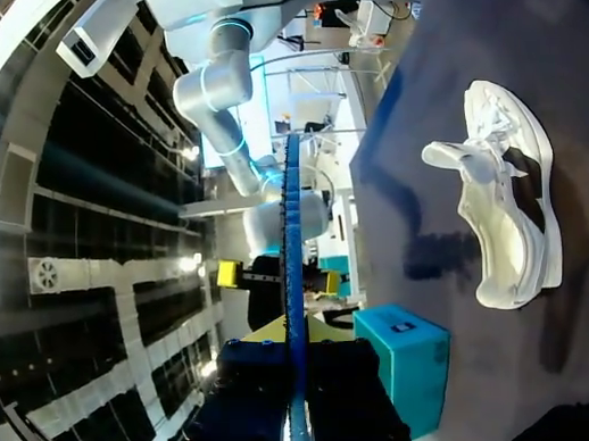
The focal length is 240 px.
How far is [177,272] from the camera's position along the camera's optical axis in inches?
218.21

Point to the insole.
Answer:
(292, 241)

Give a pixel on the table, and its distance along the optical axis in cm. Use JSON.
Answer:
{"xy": [450, 82], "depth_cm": 31.2}

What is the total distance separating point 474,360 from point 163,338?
601.2 centimetres

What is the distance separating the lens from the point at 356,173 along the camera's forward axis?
1053 mm

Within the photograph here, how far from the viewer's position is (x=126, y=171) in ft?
12.952

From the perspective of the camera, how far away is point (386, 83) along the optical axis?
6.565 ft

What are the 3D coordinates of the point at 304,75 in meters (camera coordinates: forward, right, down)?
(3.060, 0.129, -2.119)

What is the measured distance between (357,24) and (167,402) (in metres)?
7.703

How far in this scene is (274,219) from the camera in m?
0.471

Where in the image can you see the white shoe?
(507,213)

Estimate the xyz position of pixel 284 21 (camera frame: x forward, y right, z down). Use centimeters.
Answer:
(53.4, -3.3, -59.6)

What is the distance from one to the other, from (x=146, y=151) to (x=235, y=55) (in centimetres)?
524.4

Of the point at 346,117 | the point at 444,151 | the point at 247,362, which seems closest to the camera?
the point at 247,362

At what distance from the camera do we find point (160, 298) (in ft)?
15.708

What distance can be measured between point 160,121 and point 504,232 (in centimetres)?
623.2

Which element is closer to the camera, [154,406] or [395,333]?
[395,333]

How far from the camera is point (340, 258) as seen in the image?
165.1cm

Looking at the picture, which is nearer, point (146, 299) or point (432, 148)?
point (432, 148)

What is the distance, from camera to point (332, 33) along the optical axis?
7.078 ft
